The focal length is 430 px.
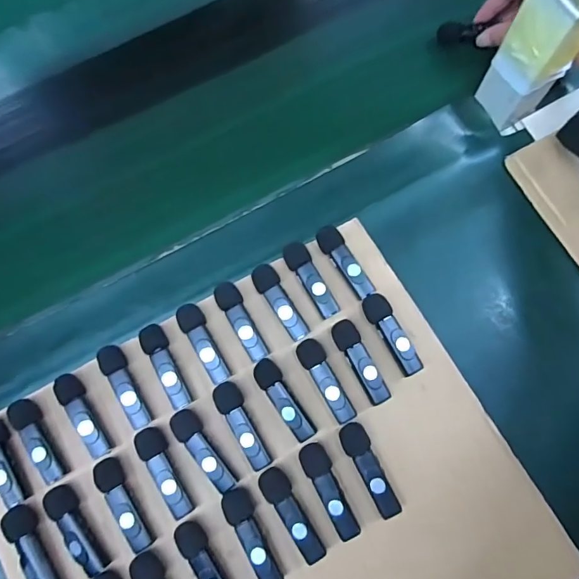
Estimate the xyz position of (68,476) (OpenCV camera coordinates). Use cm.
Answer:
(-15.9, 13.4, 30.6)

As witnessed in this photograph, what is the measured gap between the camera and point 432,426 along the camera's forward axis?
313mm

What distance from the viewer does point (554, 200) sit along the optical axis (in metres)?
0.373

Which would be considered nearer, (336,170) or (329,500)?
(329,500)

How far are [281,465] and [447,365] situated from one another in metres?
0.144

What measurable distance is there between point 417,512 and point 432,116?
328 mm

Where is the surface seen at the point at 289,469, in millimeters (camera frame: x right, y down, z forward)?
(0, 131, 309)

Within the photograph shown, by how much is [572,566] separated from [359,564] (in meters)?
0.142

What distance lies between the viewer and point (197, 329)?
0.320 meters

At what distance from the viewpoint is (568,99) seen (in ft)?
1.218

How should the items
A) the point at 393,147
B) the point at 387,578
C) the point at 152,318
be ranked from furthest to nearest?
the point at 393,147
the point at 152,318
the point at 387,578

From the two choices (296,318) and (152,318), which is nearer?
(296,318)

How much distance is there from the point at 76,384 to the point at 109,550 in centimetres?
11.8

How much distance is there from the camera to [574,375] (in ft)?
1.192

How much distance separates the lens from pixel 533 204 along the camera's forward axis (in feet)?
1.230

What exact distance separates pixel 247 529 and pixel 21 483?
0.540 ft

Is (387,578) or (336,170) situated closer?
(387,578)

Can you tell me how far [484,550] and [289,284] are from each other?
230 mm

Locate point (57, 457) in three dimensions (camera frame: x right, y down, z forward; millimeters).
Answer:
(-166, 120, 305)

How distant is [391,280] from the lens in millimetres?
336

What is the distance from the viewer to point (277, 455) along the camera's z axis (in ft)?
1.022

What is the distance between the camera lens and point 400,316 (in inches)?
13.04

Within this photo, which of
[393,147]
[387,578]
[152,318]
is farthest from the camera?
[393,147]
